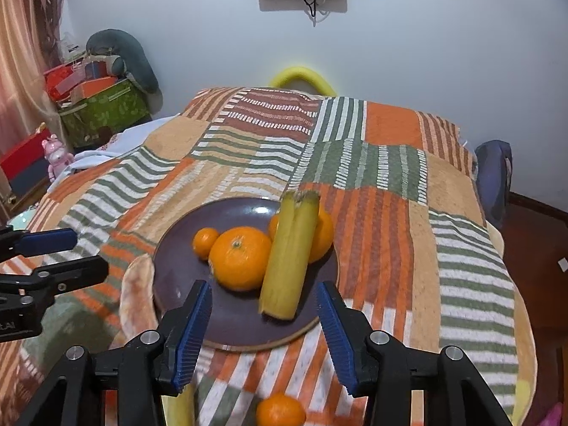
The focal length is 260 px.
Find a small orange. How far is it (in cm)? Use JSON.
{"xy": [202, 242], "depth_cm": 26.5}
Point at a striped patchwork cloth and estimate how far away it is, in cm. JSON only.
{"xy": [421, 265], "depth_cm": 25.6}
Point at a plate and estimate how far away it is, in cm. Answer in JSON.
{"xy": [238, 327], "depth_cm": 22.4}
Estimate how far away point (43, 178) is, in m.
0.785
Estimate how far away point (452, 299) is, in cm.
21.9
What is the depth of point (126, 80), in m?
1.276
